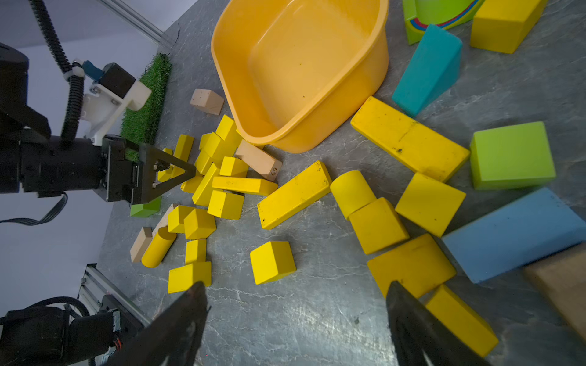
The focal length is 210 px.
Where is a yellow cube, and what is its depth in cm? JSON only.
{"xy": [271, 257], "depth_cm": 19.3}
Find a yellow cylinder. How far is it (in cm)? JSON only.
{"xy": [352, 193], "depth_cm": 16.4}
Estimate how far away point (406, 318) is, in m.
0.08
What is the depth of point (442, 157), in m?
0.15
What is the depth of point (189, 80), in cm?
46.6
